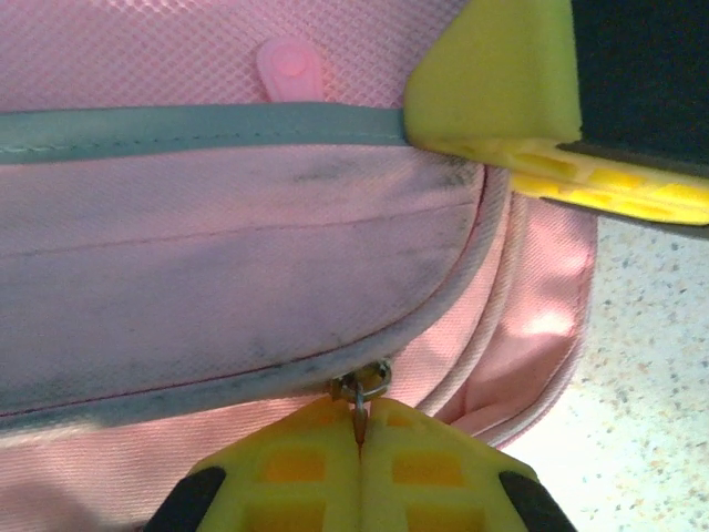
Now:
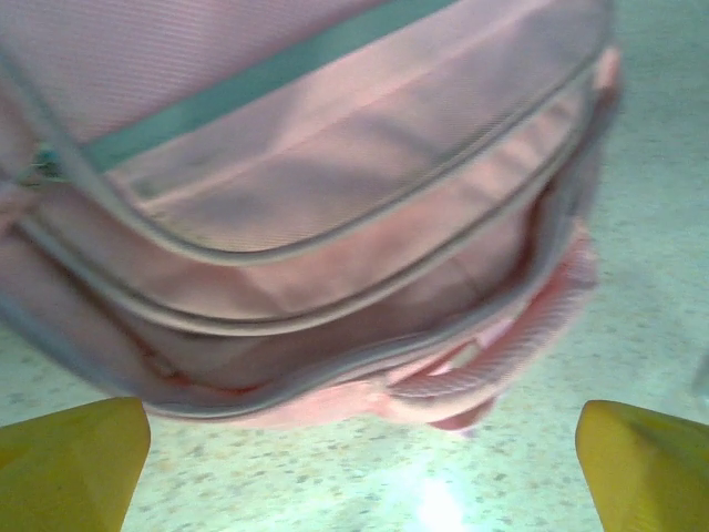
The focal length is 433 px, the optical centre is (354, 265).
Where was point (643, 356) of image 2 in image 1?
[682, 288]
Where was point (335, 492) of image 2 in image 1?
out of view
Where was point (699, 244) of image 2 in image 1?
out of view
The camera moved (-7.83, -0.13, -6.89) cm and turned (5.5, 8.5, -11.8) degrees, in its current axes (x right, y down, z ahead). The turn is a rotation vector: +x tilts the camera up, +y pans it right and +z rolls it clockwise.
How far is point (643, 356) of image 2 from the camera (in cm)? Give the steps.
Same point in image 1: (682, 288)
Lens distortion: small
Without the rotation = (682, 288) rotated by (-5.5, -8.5, 11.8) degrees = (581, 381)
Parallax in x = 581 - 643 = -62 px
Pixels from centre = 581 - 354 = 227 px
Depth = (focal length * move right - pixels from centre * move ahead) / parallax = (433 * (-7.83) - 227 * (-6.89)) / (-62) = (-3390.39 - (-1564.03)) / (-62) = -1826.36 / (-62) = 29.5 cm
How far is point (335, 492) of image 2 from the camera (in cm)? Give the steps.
Same point in image 1: out of view, so can't triangulate
Depth by eye ~ 21.4 cm
